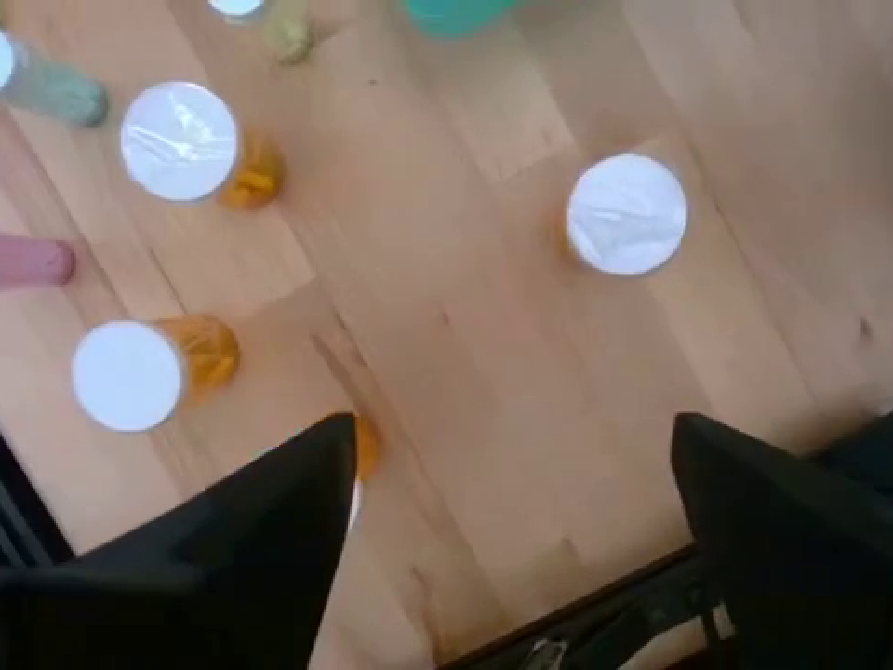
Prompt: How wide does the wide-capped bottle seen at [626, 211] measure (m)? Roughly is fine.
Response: about 0.04 m

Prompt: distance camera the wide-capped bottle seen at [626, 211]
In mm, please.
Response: about 225 mm

